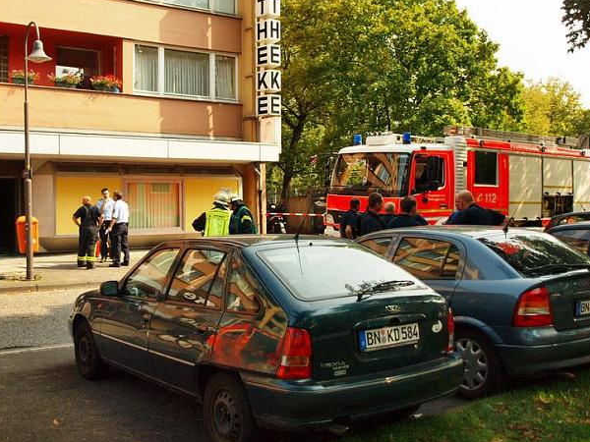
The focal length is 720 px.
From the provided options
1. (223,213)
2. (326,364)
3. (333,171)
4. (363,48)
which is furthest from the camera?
(363,48)

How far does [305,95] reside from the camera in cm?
3592

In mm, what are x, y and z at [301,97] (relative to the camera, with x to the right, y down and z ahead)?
(311, -6187, 36163)

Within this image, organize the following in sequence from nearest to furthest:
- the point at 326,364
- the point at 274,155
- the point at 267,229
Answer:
the point at 326,364
the point at 274,155
the point at 267,229

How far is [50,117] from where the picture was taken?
20.0 m

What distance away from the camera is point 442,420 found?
17.9 feet

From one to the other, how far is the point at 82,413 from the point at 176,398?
33.6 inches

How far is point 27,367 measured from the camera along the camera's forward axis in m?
7.63

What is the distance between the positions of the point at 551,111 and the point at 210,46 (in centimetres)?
4777

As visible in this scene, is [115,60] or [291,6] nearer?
[115,60]

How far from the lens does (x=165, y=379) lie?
5.62 m

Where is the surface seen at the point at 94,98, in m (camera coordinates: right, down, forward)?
(-5.86, -3.59, 20.78)

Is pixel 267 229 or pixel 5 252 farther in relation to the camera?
pixel 267 229

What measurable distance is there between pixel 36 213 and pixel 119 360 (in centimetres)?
1557

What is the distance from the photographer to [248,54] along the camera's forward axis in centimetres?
2393

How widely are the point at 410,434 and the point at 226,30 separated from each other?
20.4 meters

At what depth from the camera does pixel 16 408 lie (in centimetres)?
615

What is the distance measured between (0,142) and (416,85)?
69.3 ft

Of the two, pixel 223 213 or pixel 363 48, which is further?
pixel 363 48

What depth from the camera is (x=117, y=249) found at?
18.1 meters

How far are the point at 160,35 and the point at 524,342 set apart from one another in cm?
1844

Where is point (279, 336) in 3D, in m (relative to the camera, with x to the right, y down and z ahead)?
(-0.10, 0.74, 4.63)

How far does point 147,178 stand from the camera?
74.4 feet
